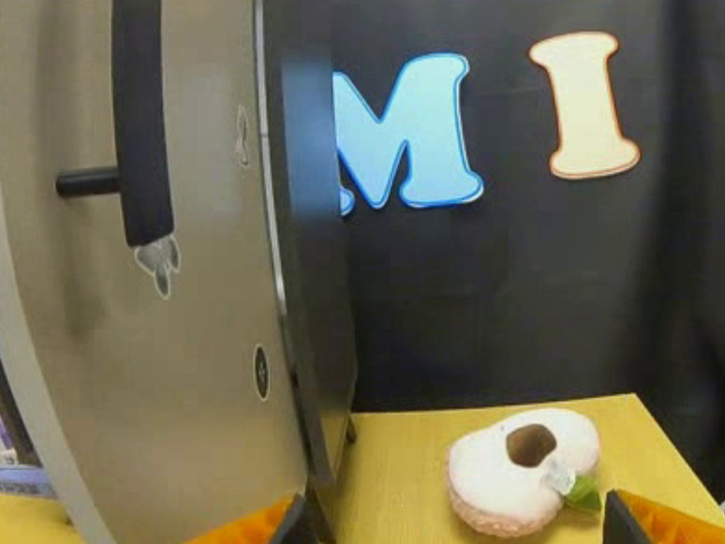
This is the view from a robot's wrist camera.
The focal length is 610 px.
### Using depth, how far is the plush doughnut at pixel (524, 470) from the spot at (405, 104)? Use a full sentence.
The spot at (405, 104) lies at a distance from the plush doughnut at pixel (524, 470) of about 67.7 centimeters.

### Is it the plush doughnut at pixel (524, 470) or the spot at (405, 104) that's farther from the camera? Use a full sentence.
As for the plush doughnut at pixel (524, 470) and the spot at (405, 104), the farther away is the spot at (405, 104).

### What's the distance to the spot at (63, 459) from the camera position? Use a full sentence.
From the viewpoint of this photo, the spot at (63, 459) is 16.8 centimeters away.

